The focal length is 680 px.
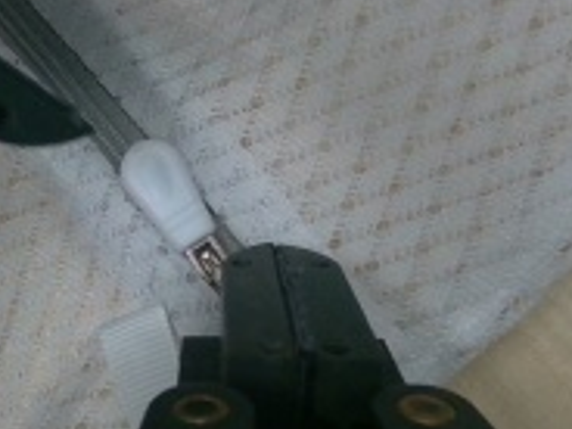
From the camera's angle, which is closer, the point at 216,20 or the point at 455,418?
the point at 455,418

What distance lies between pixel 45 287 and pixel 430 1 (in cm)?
8.2

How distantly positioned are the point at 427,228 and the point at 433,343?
0.018 metres

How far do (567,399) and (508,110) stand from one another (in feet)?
0.153

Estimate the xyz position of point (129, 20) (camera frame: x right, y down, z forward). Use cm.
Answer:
(-2.8, -3.5, 12.1)

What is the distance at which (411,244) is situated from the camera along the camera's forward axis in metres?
0.110

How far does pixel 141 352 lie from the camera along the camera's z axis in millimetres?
107

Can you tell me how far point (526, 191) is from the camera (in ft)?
0.362

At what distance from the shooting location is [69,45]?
121 millimetres

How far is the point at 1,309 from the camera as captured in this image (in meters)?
0.115

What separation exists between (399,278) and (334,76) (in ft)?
0.117

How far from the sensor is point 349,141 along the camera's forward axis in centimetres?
11.5

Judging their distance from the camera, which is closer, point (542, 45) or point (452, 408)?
point (452, 408)

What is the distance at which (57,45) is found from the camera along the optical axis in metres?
0.121

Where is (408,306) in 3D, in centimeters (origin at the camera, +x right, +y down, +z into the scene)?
(1.9, 1.5, 10.9)

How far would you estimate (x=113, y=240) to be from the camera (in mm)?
114

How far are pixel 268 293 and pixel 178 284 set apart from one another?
0.120ft

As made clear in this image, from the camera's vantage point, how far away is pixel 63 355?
0.371 feet

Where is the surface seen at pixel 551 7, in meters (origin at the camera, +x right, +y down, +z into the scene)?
(0.042, -0.033, 0.115)

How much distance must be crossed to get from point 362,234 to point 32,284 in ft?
0.190
